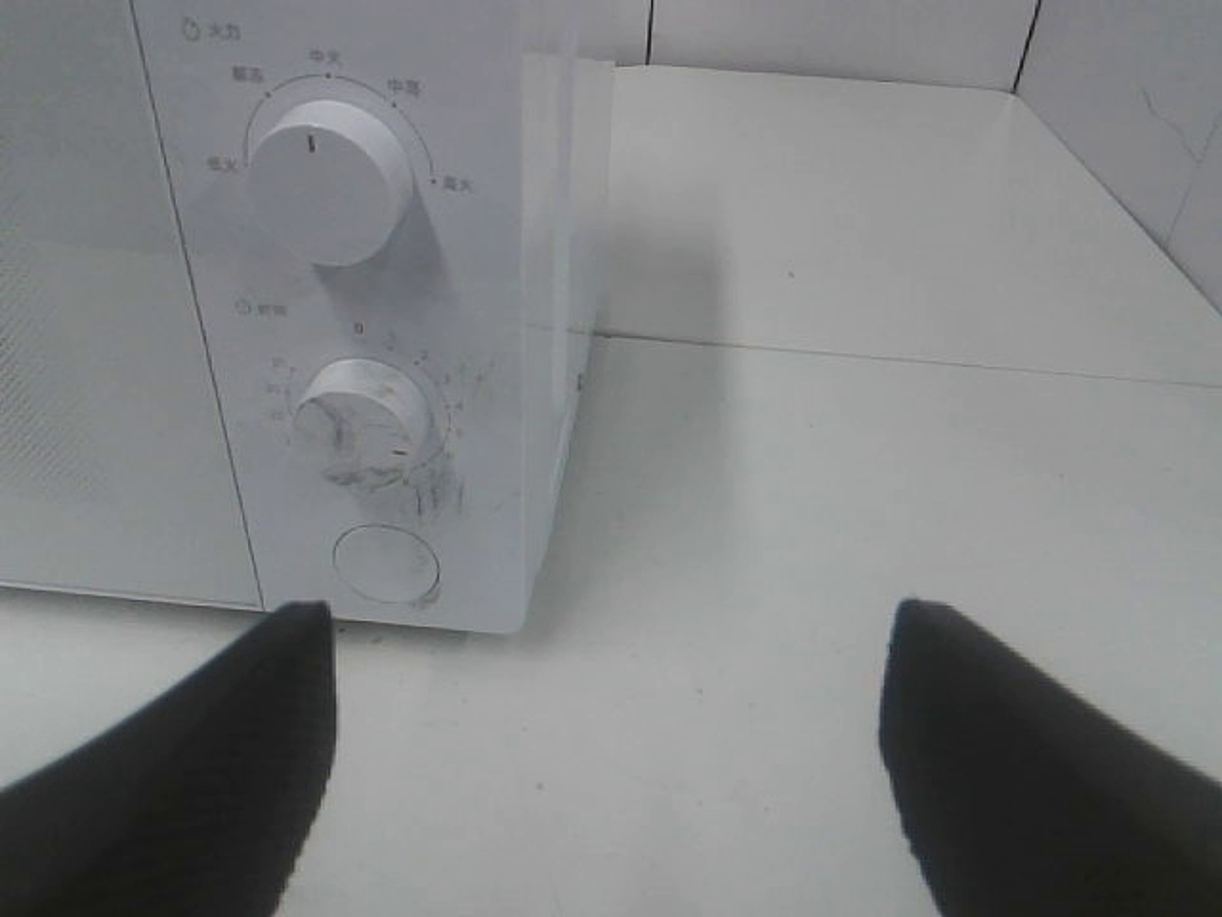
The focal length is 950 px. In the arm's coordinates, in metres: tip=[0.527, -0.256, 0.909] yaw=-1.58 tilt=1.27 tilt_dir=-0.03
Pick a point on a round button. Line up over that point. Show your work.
Round button: pixel (384, 562)
Going straight down, the gripper lands: below the image
Error right in the image ≈ -0.063 m
Error up in the image ≈ 0.149 m
Image right, in the arm's axes = (cos(yaw), sin(yaw)) = (cos(-1.58), sin(-1.58)) = (-0.009, -1.000)
Image up, in the arm's axes = (-sin(yaw), cos(yaw)) = (1.000, -0.009)
Move = error right × image right + error up × image up = -0.063 × (-0.009, -1.000) + 0.149 × (1.000, -0.009) = (0.150, 0.062) m
Goal = tip + move = (0.527, -0.256) + (0.150, 0.062) = (0.677, -0.194) m
Distance to move = √(0.150² + 0.062²) = 0.162 m
Lined up already (within 0.02 m)? 0.162 ≥ 0.02, so no
